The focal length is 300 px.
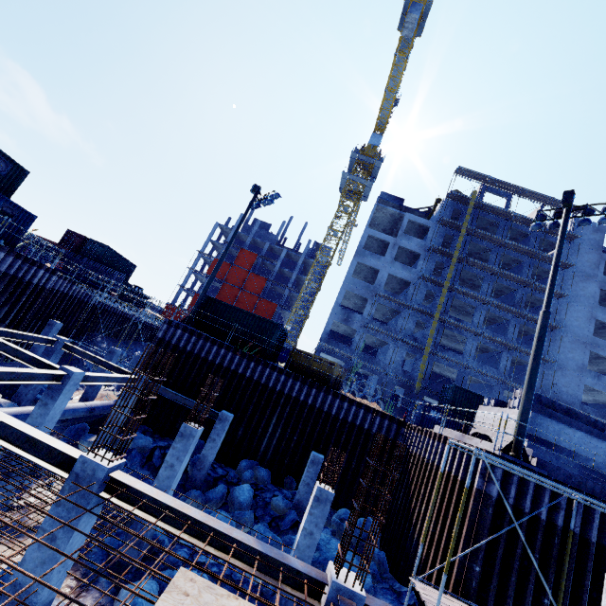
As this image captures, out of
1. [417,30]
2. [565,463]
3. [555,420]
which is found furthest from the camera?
[417,30]

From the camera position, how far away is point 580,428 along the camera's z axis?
44.6 feet

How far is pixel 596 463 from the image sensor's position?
41.5 ft

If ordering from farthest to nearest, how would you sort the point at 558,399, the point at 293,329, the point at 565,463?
the point at 293,329 > the point at 558,399 > the point at 565,463

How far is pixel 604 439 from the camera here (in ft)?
44.6

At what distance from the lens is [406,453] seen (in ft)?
52.2

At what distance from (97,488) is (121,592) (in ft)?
16.9

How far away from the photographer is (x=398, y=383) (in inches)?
1312

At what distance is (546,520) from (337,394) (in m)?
10.2

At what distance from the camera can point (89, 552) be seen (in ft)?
31.3

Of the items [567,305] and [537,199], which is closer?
[567,305]

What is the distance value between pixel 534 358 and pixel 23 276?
1028 inches

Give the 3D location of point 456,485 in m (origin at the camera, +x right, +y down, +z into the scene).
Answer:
(5.45, 6.45, 10.73)

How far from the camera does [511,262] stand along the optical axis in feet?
129

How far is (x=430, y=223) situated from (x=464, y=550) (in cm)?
3593

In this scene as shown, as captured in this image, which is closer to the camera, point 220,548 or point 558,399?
point 220,548

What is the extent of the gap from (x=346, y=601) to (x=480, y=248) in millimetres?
42503

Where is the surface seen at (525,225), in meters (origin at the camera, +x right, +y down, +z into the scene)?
(28.10, -9.73, 38.19)

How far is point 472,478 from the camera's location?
10180 millimetres

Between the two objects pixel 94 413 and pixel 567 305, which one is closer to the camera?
pixel 94 413

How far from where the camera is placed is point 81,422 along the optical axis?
1756cm

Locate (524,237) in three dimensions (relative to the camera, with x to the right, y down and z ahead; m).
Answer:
(29.10, -8.66, 39.88)

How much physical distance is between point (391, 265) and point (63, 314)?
33.8 m
